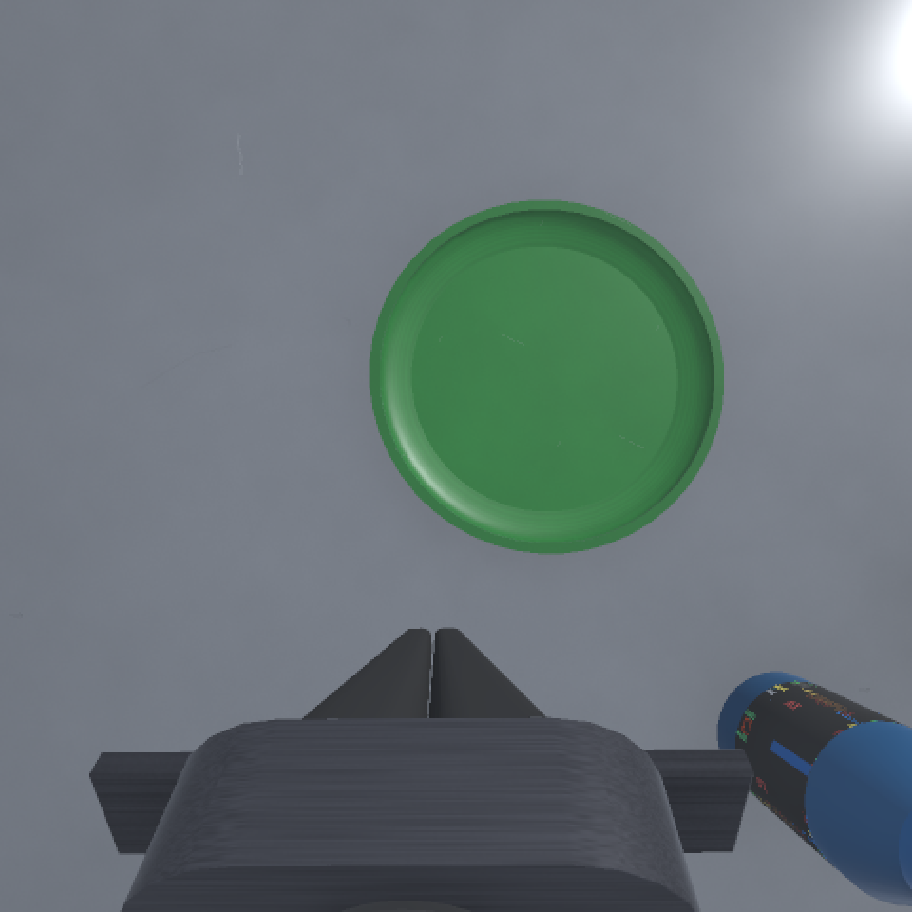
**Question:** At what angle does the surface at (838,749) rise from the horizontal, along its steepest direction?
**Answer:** 89°

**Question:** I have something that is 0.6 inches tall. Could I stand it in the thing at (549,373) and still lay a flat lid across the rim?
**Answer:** no

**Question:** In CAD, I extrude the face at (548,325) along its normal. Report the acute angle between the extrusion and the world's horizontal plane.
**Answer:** 90°

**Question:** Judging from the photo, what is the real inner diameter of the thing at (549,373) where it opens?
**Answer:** 5.0 inches

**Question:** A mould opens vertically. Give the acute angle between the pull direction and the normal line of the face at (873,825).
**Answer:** 63°

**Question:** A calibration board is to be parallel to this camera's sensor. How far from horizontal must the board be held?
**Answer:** 5°

